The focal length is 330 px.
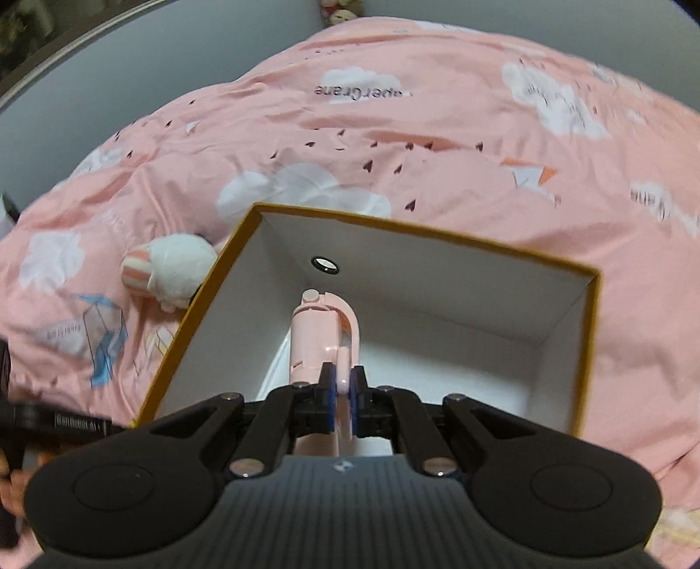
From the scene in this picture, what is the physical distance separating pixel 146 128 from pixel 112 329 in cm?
45.3

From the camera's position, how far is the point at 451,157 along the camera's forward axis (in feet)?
1.15

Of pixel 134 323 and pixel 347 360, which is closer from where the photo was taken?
pixel 347 360

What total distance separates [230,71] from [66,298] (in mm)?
1675

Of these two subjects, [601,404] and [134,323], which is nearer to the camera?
[601,404]

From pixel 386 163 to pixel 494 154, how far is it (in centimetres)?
14.6

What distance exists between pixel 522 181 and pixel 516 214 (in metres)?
0.06

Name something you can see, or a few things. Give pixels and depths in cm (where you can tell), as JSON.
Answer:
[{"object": "small dark ring", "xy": [325, 264]}, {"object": "striped plush", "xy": [171, 267], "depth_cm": 29.5}]

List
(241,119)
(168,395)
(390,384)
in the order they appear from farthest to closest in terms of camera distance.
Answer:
(241,119) > (390,384) > (168,395)

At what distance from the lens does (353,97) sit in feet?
1.68

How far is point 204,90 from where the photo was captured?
1.959 ft

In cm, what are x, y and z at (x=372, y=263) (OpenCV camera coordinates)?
(1.9, -2.2, 23.4)

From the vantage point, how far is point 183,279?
0.30 m

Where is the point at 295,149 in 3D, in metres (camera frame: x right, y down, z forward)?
(-0.062, -0.177, 0.370)

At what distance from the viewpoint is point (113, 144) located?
501 mm

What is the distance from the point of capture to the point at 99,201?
392 millimetres

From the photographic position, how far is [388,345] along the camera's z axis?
0.27 meters

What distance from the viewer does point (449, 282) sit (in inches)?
8.42
